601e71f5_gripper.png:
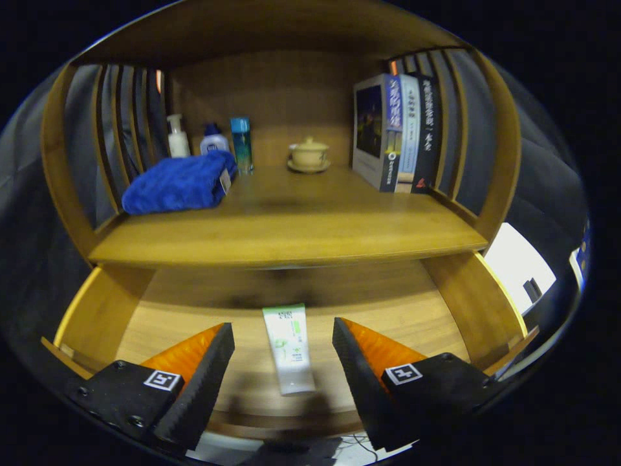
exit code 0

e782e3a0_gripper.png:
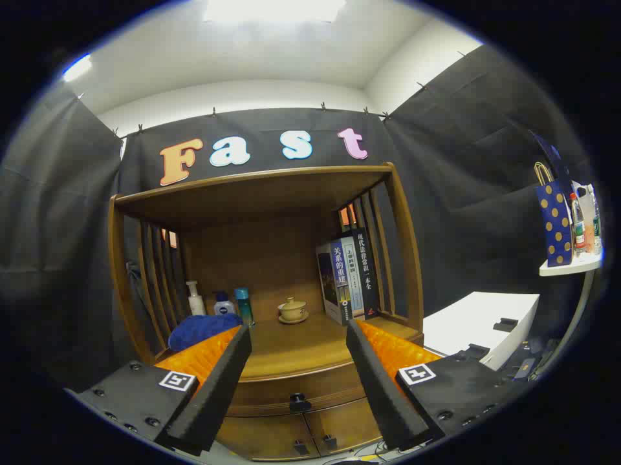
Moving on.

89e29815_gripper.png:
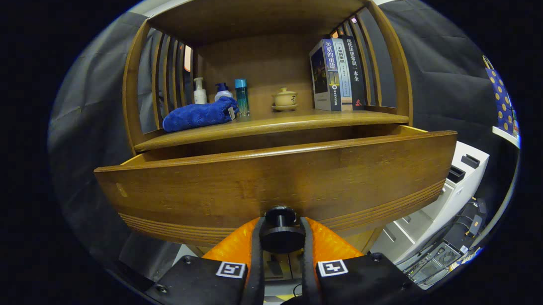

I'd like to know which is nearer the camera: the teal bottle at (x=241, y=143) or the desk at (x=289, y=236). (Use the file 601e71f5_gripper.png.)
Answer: That's the desk.
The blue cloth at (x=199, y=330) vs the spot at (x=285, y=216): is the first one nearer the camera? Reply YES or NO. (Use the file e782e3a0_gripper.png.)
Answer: YES
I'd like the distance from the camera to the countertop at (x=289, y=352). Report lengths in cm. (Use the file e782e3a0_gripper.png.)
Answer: 39 cm from the camera.
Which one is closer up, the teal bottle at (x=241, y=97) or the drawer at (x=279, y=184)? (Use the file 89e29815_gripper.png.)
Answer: The drawer is the nearer one.
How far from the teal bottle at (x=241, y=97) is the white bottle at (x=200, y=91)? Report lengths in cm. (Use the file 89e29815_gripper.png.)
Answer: About 16 cm.
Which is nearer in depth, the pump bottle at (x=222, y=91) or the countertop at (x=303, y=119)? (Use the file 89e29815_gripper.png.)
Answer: The countertop, I think.
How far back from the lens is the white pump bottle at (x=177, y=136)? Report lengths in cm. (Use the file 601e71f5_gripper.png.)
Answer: Its depth is about 36 cm.
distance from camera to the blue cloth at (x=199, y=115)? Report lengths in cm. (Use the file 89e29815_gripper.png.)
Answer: Estimated at 34 cm.
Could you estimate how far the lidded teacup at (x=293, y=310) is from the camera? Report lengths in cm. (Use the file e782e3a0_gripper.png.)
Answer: Estimated at 57 cm.
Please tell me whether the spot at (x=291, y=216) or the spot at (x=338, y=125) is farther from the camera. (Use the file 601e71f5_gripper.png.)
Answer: I think the spot at (x=338, y=125).
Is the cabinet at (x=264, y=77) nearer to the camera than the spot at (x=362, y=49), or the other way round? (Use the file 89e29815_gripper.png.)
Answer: The spot at (x=362, y=49) is closer.
